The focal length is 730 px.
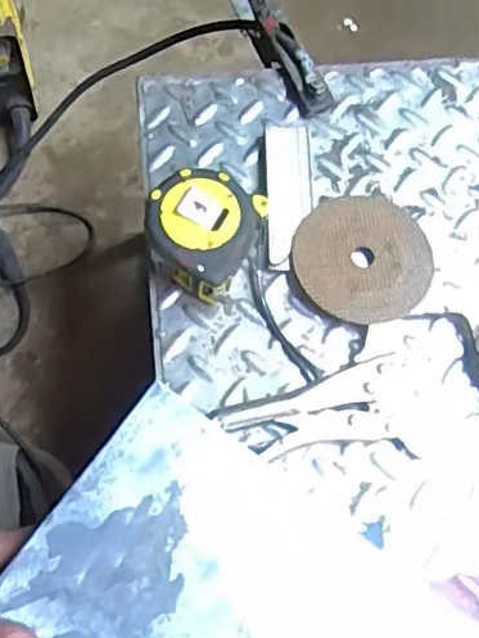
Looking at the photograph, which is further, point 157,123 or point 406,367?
point 157,123

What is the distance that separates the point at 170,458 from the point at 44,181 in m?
0.56

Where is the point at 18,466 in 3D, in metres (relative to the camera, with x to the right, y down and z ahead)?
(-0.216, 0.141, 0.727)

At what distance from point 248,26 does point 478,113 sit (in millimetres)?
215

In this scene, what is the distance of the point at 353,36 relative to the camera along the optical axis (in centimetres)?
98.0

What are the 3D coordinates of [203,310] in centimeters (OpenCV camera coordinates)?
(-2.6, -0.8, 52.3)

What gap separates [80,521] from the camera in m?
0.41

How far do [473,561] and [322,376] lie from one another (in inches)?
5.61

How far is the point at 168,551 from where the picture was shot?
40.6 centimetres

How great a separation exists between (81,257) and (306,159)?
37.1cm

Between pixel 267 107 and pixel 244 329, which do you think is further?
pixel 267 107

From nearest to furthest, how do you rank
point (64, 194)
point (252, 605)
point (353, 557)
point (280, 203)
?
point (252, 605), point (353, 557), point (280, 203), point (64, 194)

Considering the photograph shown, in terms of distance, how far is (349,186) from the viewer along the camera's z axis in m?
0.56

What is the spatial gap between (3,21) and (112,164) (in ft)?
0.68

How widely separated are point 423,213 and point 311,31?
53.4 centimetres

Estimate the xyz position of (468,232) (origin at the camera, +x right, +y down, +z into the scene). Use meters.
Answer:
(0.172, -0.067, 0.555)

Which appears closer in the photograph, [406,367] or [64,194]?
[406,367]

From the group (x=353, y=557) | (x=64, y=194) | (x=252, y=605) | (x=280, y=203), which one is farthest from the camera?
(x=64, y=194)

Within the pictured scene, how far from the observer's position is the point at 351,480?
0.49 m

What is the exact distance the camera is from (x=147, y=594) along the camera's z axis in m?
0.40

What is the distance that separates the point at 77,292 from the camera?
85.0 cm

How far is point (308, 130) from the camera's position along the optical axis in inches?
22.57

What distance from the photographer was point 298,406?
0.49m
